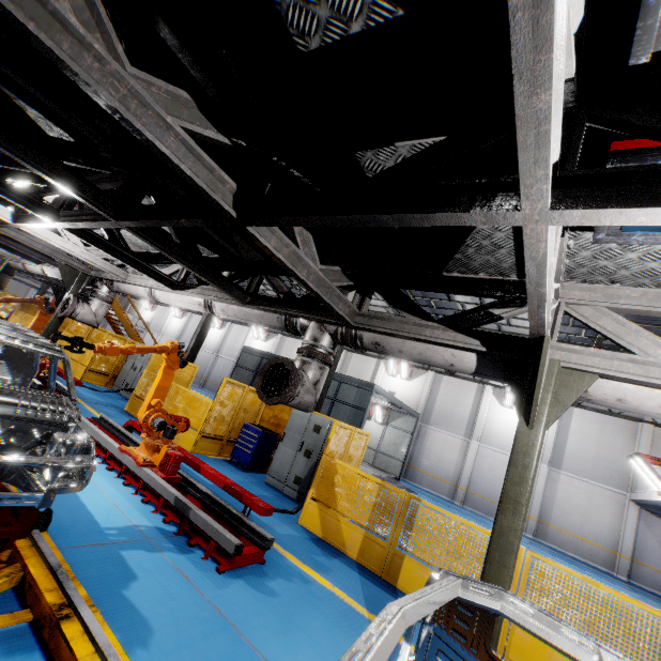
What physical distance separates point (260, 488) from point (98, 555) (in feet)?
17.0

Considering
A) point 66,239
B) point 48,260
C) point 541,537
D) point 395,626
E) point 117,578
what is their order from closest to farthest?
point 395,626, point 117,578, point 66,239, point 48,260, point 541,537

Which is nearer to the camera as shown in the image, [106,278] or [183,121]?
[183,121]

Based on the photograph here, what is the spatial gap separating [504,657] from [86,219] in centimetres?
831

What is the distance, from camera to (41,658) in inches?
96.2

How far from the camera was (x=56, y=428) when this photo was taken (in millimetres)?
4025

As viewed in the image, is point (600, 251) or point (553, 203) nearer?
point (553, 203)

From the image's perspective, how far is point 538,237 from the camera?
1576 millimetres

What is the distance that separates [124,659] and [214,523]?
2329 mm

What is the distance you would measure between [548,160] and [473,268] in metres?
2.42

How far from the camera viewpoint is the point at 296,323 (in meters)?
4.88

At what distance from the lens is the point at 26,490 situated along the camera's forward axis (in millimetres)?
3391

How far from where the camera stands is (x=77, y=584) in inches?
116

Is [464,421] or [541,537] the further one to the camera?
[464,421]

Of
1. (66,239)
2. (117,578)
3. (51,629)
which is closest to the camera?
(51,629)

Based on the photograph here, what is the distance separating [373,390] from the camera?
1695 cm

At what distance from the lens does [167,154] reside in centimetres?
210

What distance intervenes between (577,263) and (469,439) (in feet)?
73.8

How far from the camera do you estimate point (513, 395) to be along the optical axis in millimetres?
3043

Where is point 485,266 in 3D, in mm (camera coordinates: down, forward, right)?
(-632, 3402, 1545)

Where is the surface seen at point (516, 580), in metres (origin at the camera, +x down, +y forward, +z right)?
(3.82, 5.13, 2.84)

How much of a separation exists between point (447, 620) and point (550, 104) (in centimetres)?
228

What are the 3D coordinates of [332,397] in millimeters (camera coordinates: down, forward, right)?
(3536, 17970, 103)
